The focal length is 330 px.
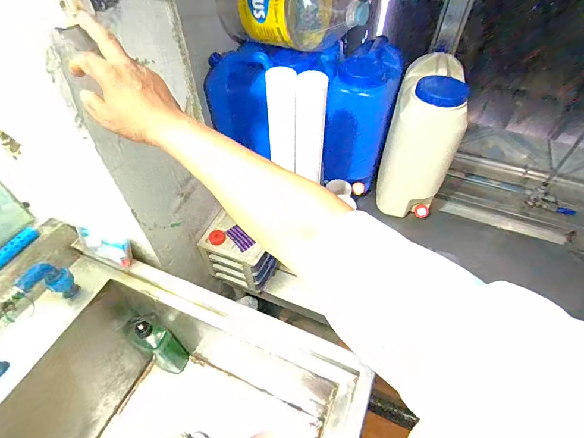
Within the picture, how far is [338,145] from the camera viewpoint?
972mm

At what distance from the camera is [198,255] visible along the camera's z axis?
2.869ft

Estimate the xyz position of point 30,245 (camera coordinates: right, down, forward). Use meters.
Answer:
(-0.523, 0.053, 0.664)

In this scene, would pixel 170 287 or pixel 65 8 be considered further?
pixel 170 287

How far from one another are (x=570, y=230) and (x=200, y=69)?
1247 mm

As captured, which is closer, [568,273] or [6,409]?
[6,409]

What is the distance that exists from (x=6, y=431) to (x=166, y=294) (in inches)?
23.63

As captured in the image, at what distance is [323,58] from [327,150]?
25.2 cm

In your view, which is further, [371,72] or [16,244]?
[371,72]

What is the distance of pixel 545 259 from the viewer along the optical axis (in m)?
0.980

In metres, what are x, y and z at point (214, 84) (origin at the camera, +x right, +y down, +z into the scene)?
(-0.226, -0.395, 0.974)

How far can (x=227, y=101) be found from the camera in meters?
0.990

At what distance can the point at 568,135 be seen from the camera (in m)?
1.302

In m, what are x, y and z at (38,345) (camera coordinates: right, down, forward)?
(-0.477, 0.238, 0.625)

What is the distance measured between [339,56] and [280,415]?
94.5 centimetres

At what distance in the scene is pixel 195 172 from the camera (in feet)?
1.228

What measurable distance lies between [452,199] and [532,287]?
353 mm

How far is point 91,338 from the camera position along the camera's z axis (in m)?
0.954

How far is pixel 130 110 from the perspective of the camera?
1.204 feet

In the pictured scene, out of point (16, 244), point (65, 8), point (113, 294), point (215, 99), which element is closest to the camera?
point (65, 8)

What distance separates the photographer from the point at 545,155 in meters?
1.318

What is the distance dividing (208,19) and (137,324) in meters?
0.818

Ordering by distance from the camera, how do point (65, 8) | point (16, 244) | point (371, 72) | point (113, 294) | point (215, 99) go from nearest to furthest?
point (65, 8) → point (16, 244) → point (113, 294) → point (371, 72) → point (215, 99)
